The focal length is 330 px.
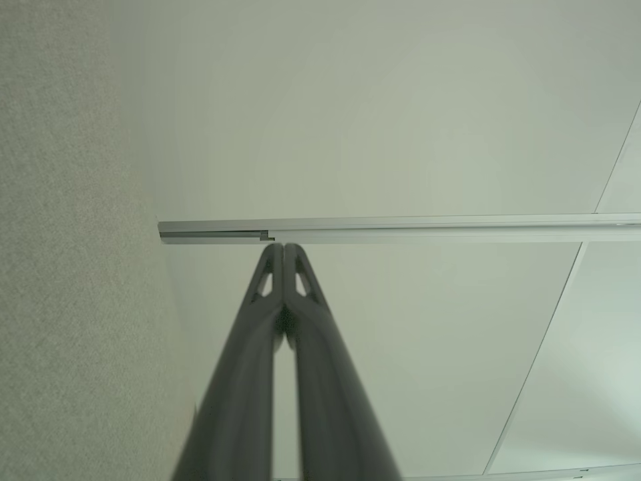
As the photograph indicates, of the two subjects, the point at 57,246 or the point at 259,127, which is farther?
the point at 259,127

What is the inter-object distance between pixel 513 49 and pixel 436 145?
8.27 inches

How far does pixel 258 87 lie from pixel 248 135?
0.09 metres

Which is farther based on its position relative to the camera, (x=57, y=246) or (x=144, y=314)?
(x=144, y=314)

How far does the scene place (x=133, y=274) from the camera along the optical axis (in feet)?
1.07

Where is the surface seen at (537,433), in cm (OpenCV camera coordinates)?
(73.8, 65.6, 117.8)

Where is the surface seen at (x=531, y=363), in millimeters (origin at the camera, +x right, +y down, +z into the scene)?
(610, 355, 1009)

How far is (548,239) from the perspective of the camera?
807 mm

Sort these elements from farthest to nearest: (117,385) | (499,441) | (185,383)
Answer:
(499,441) → (185,383) → (117,385)

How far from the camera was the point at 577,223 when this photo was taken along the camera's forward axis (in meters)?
0.80

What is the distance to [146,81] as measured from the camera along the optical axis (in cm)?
56.9

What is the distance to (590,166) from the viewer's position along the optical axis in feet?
2.41

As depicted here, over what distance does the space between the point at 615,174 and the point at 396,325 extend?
598mm

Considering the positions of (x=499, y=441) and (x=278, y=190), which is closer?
(x=278, y=190)

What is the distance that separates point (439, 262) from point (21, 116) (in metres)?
0.81

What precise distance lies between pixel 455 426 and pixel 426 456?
0.586ft

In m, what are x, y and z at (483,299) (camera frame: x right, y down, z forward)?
(0.418, 0.150, 0.888)

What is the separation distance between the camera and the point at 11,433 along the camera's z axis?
16.6 cm

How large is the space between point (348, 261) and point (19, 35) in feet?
2.29

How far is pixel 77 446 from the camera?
0.730ft

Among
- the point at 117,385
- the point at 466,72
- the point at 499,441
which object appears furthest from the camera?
the point at 499,441

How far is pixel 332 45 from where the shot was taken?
58.0 cm

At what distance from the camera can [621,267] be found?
86.3 cm
